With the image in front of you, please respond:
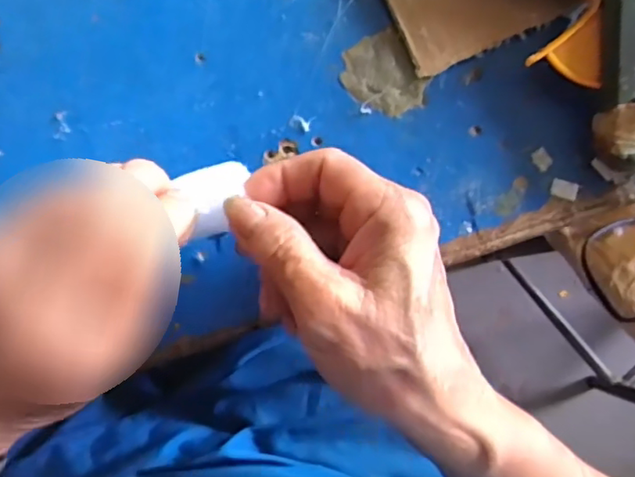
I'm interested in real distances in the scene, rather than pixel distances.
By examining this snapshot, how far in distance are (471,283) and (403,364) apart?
0.82m

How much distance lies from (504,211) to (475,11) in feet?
0.31

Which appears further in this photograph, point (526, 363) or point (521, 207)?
point (526, 363)

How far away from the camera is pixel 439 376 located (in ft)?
0.64

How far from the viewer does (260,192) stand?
22.5cm

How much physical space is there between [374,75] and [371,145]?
0.03 meters

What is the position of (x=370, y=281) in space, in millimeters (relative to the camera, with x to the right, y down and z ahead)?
(18, 14, 198)

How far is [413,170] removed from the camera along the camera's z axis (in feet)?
0.89

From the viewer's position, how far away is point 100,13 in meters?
0.29

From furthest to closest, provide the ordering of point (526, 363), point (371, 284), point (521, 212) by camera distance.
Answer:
point (526, 363)
point (521, 212)
point (371, 284)

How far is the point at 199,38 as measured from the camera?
28.2 cm

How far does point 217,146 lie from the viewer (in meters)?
0.28

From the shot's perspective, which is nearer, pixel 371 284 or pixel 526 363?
pixel 371 284

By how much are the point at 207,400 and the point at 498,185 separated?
0.20m

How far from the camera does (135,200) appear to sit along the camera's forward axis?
0.676 feet

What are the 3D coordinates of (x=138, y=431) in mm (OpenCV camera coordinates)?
(-103, 111, 344)

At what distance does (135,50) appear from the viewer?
28.4 cm

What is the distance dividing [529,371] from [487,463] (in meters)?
0.78

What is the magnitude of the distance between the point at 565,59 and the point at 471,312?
0.77 metres

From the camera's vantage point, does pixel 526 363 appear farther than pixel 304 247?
Yes

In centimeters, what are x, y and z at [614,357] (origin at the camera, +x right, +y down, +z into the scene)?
(42.1, 16.8, 82.4)

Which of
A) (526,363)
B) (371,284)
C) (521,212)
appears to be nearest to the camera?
(371,284)

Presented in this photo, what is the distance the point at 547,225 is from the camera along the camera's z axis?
10.53 inches
